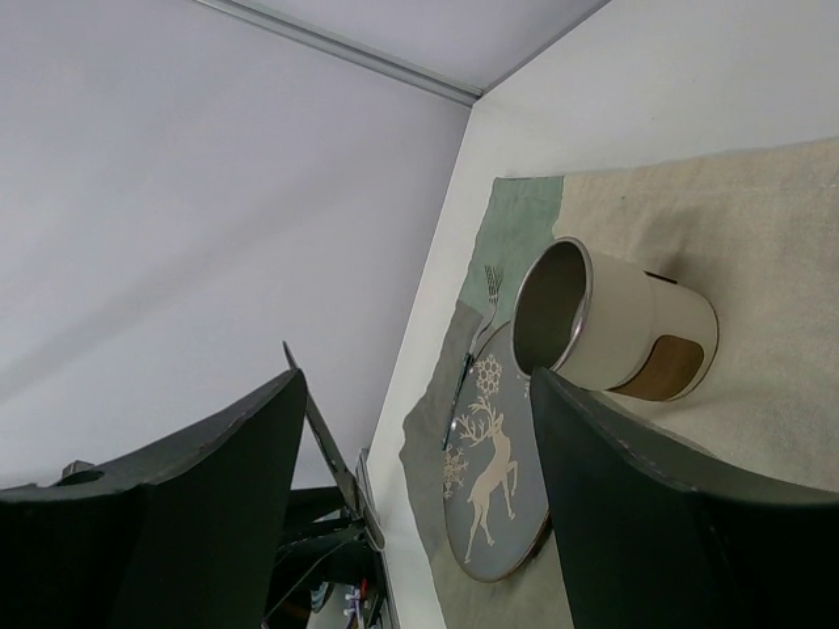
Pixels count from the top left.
The remaining forward travel before the fingers are even with the fork is 32.3 cm.
The cup lies roughly 12.3 cm from the fingertips.
To line up with the fork, the gripper must shift right.
